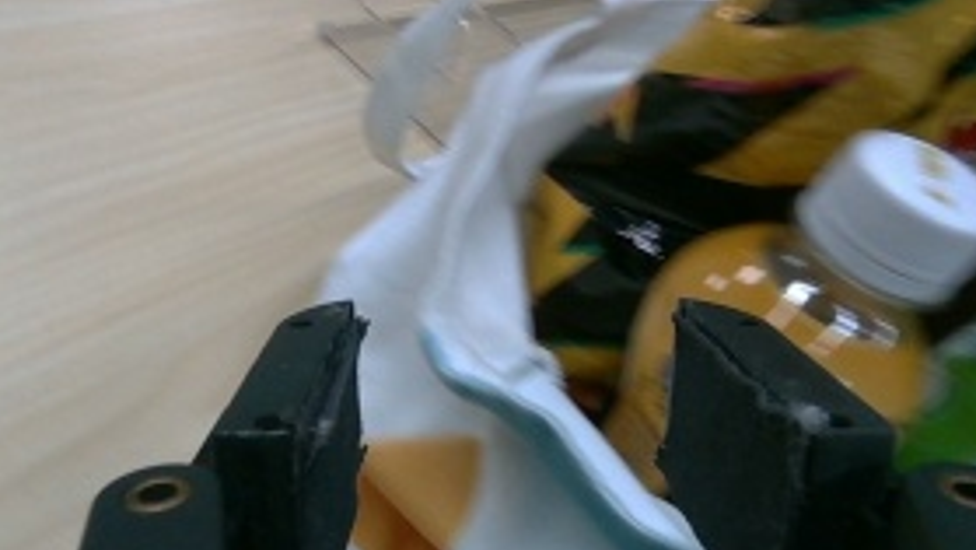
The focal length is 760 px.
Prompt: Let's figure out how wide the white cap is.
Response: That'd be about 3.1cm.

